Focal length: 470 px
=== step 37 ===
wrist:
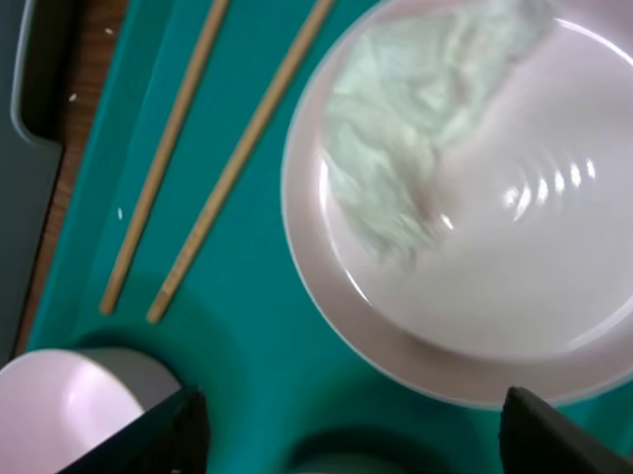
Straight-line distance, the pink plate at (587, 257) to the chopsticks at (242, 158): 0.171 m.
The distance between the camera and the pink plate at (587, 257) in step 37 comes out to 0.190 m.
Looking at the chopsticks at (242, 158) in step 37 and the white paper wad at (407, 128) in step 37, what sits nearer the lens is the white paper wad.
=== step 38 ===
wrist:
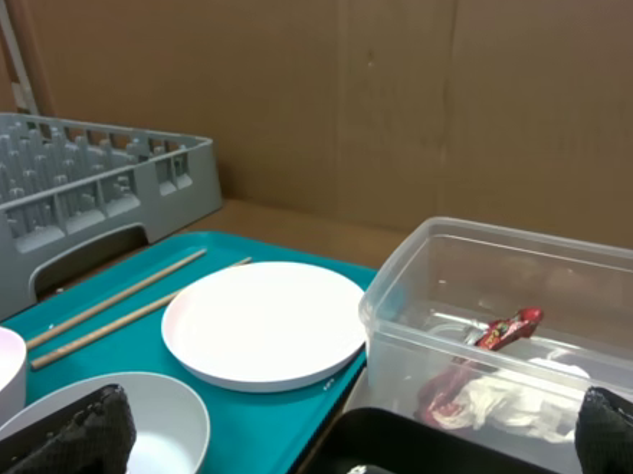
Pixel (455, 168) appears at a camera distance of 0.579 m.
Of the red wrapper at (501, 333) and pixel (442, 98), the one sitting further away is pixel (442, 98).
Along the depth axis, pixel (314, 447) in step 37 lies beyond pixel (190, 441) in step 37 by 0.159 m.
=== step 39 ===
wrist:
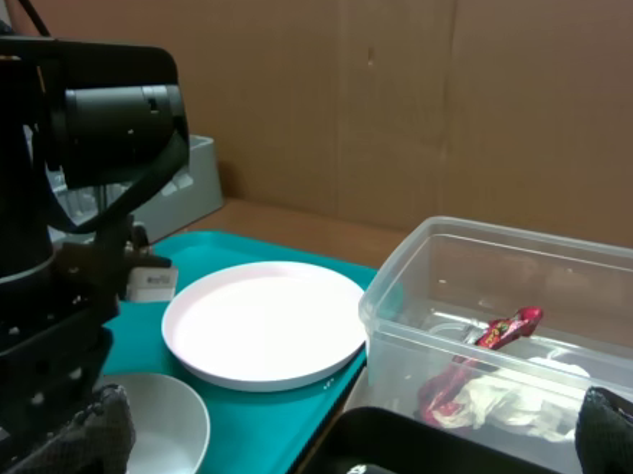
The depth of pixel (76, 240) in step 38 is 0.515 m.
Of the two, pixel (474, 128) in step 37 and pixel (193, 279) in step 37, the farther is pixel (193, 279) in step 37.
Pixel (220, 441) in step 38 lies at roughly 0.319 m from the camera.
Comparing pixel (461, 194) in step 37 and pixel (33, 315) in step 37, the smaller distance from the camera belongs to pixel (461, 194) in step 37.
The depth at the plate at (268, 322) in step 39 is 0.434 m.
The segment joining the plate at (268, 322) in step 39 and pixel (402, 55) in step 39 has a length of 0.355 m.
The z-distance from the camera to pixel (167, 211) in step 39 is 0.629 m.
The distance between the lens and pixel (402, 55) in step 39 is 0.558 m.
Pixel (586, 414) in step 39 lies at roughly 0.088 m from the camera.
